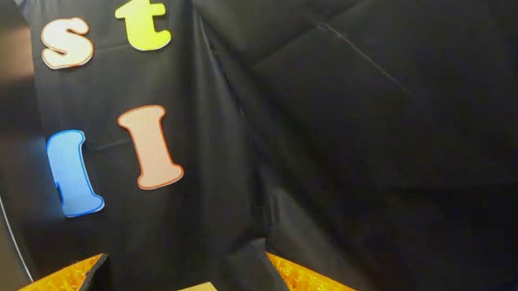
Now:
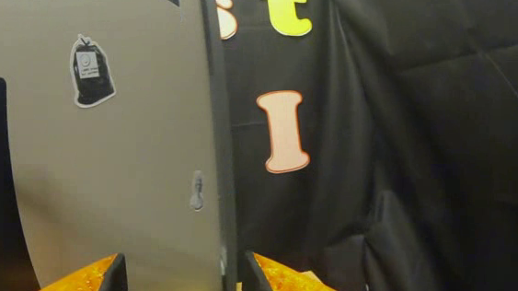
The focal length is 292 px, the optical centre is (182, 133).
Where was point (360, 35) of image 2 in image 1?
[218, 36]
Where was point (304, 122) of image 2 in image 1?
[171, 134]
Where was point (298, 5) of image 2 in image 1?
[156, 18]
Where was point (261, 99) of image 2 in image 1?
[122, 118]
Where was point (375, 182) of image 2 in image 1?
[264, 184]
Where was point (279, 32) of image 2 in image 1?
[137, 49]
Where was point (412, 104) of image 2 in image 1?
[273, 96]
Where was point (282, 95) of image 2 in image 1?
[144, 110]
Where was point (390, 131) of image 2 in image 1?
[262, 128]
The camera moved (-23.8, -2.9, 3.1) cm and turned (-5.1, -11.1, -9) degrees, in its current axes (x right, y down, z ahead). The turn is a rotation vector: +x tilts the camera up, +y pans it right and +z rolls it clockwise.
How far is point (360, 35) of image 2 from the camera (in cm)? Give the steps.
Match in image 1: (218, 36)
Lens distortion: too large to triangulate
Estimated depth ≈ 78.1 cm
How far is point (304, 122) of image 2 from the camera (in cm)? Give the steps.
Match in image 1: (171, 134)
Lens distortion: too large to triangulate
Estimated depth ≈ 88.2 cm
